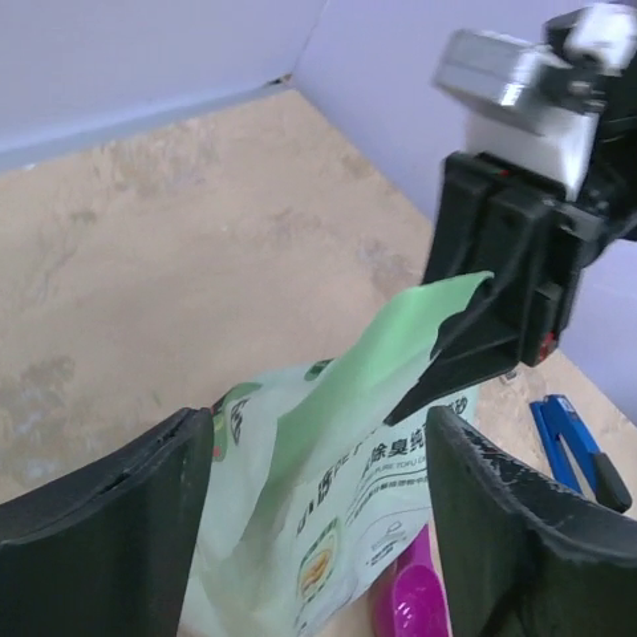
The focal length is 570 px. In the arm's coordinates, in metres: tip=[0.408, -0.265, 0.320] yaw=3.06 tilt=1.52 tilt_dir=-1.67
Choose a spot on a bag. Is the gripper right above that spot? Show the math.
Bag: at (316, 511)
Spot straight below the gripper: (117, 636)
Gap right in the picture: about 0.034 m
Gap up in the picture: about 0.007 m
Picture right, in the arm's axes = (cos(yaw), sin(yaw)) = (cos(3.06), sin(3.06)) = (-0.997, 0.082)
Picture up, in the arm's axes = (-sin(yaw), cos(yaw)) = (-0.082, -0.997)
Move = gap right * picture right + gap up * picture up = 0.034 * (-0.997, 0.082) + 0.007 * (-0.082, -0.997) = (-0.034, -0.004) m
New position = tip + move = (0.408, -0.265) + (-0.034, -0.004) = (0.374, -0.269) m
Distance to move = sqrt((-0.034)^2 + (-0.004)^2) = 0.034 m
Lined up (within 0.02 m)? 0.034 >= 0.02, so no
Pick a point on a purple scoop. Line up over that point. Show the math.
Purple scoop: at (410, 609)
Spot straight below the gripper: (117, 636)
Gap right in the picture: about 0.213 m
Gap up in the picture: about 0.035 m
Picture right, in the arm's axes = (cos(yaw), sin(yaw)) = (cos(3.06), sin(3.06)) = (-0.997, 0.082)
Picture up, in the arm's axes = (-sin(yaw), cos(yaw)) = (-0.082, -0.997)
Move = gap right * picture right + gap up * picture up = 0.213 * (-0.997, 0.082) + 0.035 * (-0.082, -0.997) = (-0.215, -0.017) m
New position = tip + move = (0.408, -0.265) + (-0.215, -0.017) = (0.193, -0.282) m
Distance to move = sqrt((-0.215)^2 + (-0.017)^2) = 0.216 m
Already lined up (within 0.02 m)? 0.216 >= 0.02, so no
